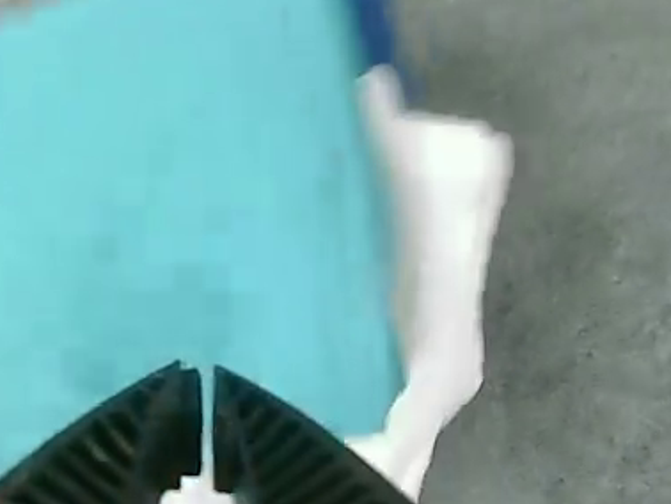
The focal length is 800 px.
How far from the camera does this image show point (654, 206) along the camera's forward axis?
1.051 ft

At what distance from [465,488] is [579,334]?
0.07 m

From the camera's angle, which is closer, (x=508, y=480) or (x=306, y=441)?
(x=306, y=441)

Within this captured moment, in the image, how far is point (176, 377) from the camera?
0.426ft

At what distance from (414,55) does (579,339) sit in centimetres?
12.5

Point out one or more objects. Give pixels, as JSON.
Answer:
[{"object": "white shirt", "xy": [444, 258]}, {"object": "teal shirt", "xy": [102, 203]}]

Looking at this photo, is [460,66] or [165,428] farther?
[460,66]

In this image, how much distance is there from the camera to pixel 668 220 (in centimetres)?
32.0

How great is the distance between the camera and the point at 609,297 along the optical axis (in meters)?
0.32

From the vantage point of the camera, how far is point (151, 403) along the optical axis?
0.396ft

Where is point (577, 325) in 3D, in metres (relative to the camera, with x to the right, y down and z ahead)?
(0.090, 0.028, 0.313)

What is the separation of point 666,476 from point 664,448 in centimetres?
1.0

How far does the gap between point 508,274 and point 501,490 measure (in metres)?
0.08

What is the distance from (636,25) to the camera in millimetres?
327

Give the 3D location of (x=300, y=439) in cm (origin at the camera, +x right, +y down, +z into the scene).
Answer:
(-0.5, 2.7, 11.5)

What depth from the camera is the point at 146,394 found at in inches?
4.85

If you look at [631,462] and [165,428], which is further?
[631,462]

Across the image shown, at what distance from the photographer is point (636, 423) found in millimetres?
310
